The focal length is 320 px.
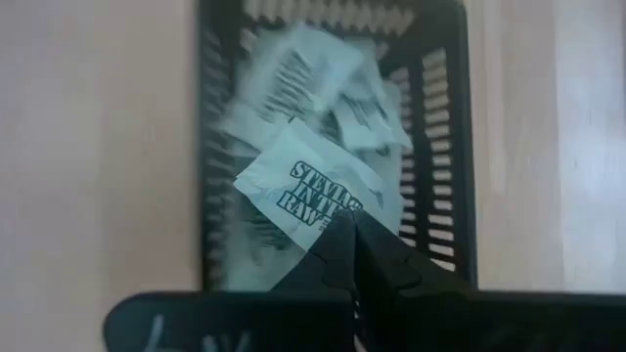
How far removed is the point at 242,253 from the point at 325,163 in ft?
0.165

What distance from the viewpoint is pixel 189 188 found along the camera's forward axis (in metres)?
0.152

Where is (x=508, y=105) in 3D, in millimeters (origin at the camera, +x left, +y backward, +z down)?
(-129, -209, -47)

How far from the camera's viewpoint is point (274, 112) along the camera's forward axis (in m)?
0.125

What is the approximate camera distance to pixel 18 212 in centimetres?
13.3

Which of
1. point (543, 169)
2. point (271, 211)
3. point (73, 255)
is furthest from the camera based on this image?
point (543, 169)

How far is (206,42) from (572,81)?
25.3 cm

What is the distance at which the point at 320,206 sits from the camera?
0.389 ft

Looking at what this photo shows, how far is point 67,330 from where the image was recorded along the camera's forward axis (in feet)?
0.451

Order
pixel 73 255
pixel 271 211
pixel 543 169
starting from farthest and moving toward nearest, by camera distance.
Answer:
1. pixel 543 169
2. pixel 73 255
3. pixel 271 211

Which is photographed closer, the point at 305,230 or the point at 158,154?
the point at 305,230

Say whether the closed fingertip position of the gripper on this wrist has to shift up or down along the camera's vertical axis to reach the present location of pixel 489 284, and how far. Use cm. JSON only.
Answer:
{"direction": "down", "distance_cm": 5.1}

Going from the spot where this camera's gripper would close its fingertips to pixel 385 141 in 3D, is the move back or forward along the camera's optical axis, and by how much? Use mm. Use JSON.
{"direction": "forward", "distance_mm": 31}

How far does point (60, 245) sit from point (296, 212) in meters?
0.109

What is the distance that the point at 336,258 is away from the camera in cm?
6.9

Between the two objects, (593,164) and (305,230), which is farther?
(593,164)

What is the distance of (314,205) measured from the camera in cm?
11.8

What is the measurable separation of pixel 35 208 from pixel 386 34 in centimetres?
17.6

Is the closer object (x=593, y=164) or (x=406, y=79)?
(x=406, y=79)

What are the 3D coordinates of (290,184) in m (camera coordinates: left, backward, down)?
(0.009, -0.117, 0.003)

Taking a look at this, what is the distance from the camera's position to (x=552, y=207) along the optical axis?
21.8 cm

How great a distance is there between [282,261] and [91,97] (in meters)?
0.113

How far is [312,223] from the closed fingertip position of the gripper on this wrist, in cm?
1.4

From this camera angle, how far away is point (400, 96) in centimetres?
16.6

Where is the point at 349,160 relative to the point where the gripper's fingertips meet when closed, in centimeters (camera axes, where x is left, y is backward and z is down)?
(-0.4, -1.7, -2.4)

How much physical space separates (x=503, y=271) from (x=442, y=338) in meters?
0.200

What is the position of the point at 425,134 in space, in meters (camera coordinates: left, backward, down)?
(-0.054, -0.152, -0.020)
